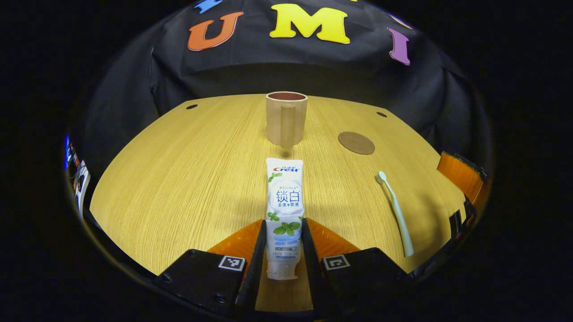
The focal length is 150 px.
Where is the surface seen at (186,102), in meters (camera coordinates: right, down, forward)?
(-0.490, -0.356, 0.518)

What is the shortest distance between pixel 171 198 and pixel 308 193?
0.724 feet

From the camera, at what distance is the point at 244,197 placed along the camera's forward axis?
0.190 m

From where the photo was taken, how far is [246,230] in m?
0.118

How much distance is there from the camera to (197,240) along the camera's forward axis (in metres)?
0.133

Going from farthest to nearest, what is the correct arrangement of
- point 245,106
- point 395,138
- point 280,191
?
point 245,106
point 395,138
point 280,191

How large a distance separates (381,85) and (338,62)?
0.835 ft

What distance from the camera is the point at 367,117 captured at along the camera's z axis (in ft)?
1.377

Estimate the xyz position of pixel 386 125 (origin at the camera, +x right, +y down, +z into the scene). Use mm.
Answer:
(352, -158, 391)

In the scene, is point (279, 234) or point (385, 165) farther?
point (385, 165)

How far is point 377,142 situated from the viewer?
30.7cm

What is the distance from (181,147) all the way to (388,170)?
1.483 ft

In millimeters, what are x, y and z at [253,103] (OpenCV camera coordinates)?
(-111, -249, 452)

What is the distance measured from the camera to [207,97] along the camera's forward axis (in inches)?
20.81

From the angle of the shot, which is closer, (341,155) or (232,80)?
(341,155)

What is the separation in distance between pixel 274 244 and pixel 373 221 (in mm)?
147

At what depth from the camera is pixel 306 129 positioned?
12.95 inches

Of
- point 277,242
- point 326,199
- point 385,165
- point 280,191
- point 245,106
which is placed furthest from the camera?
point 245,106

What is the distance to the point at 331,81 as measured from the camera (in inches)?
19.34

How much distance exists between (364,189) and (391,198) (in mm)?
54

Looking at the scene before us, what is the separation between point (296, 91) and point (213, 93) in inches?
14.71

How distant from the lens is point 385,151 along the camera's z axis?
28.2 cm

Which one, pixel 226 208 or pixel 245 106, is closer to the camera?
pixel 226 208
